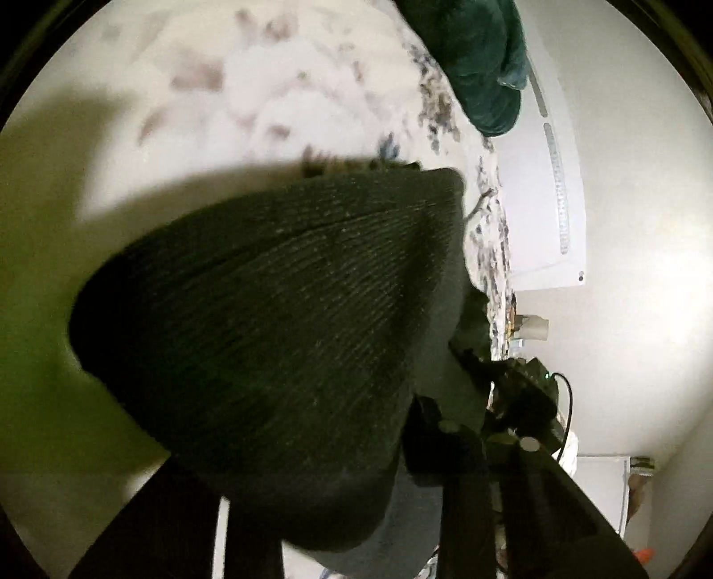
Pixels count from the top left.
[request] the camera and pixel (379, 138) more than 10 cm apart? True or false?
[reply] true
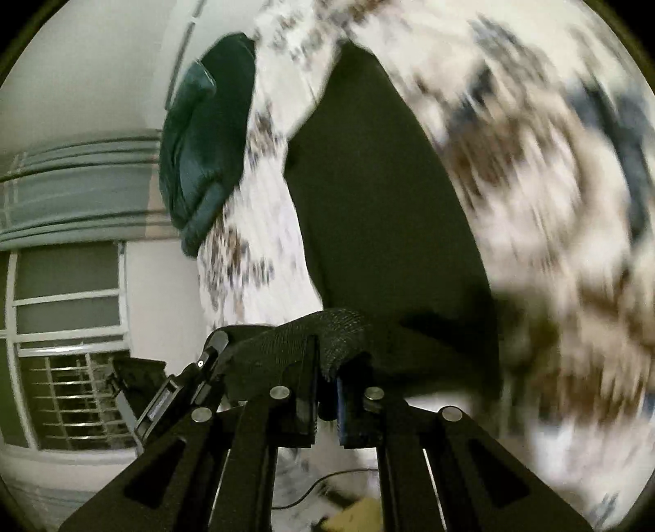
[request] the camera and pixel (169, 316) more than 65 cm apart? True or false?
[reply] true
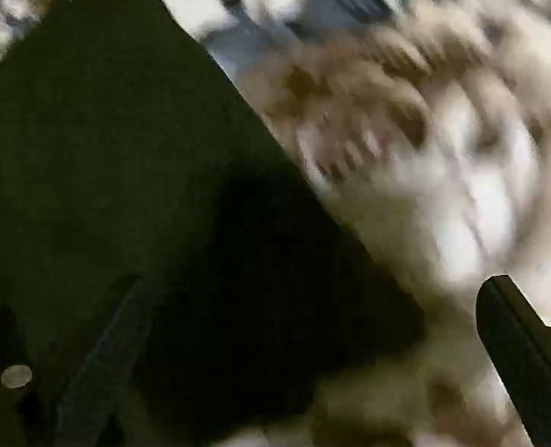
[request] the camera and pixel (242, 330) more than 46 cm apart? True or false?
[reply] false
